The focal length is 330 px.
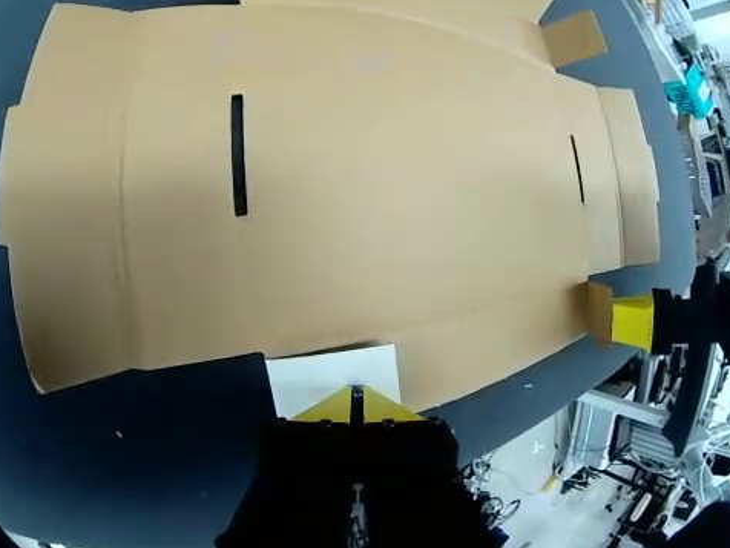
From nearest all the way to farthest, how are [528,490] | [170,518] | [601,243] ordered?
[170,518] < [601,243] < [528,490]

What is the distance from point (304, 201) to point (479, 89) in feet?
0.345

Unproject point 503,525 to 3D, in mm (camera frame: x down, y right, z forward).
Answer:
(1402, 779, 1273)

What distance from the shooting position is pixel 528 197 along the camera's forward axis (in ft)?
0.475

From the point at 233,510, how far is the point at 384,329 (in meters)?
0.099

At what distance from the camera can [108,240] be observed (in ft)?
0.269

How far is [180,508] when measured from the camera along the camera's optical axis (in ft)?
0.292

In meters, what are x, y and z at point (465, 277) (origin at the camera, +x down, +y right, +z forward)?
(0.001, 0.042, 0.131)

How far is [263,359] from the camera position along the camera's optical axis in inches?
4.03

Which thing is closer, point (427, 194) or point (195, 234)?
point (195, 234)

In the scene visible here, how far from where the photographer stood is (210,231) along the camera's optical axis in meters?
0.095

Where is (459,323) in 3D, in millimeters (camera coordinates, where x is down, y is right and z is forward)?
(20, 39, 130)

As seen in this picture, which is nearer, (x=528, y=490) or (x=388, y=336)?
(x=388, y=336)

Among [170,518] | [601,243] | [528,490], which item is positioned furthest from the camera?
[528,490]

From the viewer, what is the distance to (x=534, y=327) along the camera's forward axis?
0.484 feet

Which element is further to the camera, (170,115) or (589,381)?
(589,381)

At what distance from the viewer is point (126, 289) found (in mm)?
85

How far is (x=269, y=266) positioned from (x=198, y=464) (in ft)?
0.262

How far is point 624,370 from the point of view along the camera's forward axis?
1.323m

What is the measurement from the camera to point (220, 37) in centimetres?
9.1

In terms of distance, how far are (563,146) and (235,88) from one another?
0.178 meters

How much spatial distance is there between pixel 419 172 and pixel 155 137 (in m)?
0.099

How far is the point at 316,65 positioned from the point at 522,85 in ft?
0.390
